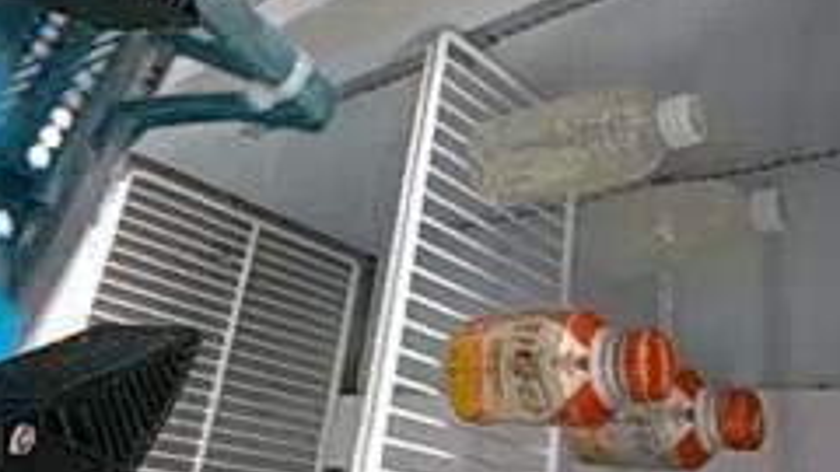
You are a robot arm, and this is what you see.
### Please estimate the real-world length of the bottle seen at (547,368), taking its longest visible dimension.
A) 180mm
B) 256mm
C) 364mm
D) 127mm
D) 127mm

